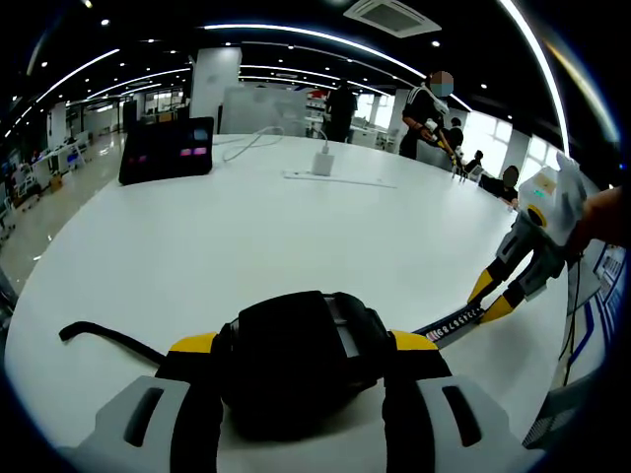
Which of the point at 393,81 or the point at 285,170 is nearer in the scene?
the point at 285,170

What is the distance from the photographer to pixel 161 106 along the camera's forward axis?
3.464 m

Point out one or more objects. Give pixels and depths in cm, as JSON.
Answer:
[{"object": "case", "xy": [301, 360], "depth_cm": 6.6}]

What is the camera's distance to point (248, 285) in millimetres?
187

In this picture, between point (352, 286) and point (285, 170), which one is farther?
point (285, 170)

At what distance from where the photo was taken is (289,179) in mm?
428

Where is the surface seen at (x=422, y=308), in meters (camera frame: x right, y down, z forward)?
(0.122, 0.074, 0.194)

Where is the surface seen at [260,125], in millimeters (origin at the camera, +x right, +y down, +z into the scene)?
(-253, -586, 933)

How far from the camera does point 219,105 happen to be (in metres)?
3.556

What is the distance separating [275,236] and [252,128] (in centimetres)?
91.1

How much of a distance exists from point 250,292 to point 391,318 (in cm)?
13.6

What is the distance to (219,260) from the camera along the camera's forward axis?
0.675 feet

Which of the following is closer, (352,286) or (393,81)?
(352,286)

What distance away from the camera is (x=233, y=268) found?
20.1 cm

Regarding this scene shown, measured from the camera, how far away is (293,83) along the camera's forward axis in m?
4.938

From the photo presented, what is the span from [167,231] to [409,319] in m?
0.304

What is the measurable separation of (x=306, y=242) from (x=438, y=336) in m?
0.182

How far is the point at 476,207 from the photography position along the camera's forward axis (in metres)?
0.626
